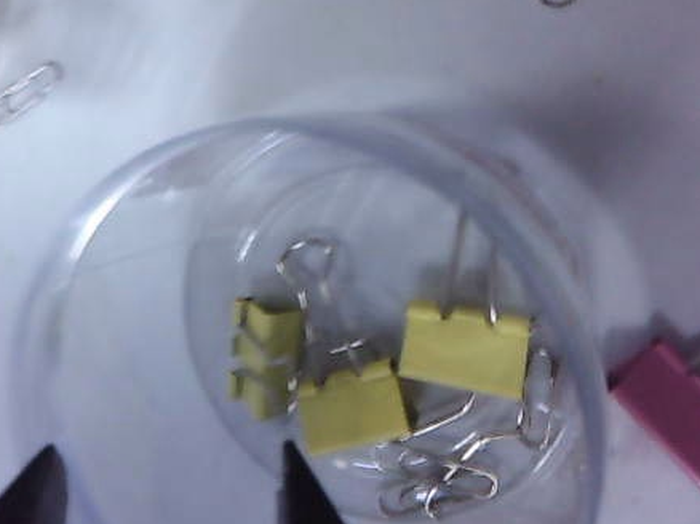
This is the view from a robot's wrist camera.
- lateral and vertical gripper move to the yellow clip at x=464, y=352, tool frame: Right: 2.2 inches, down: 1.4 inches.
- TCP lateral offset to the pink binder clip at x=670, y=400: Right: 3.7 inches.
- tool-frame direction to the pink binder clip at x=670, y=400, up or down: Down.
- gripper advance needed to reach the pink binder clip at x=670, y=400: 1.7 inches.
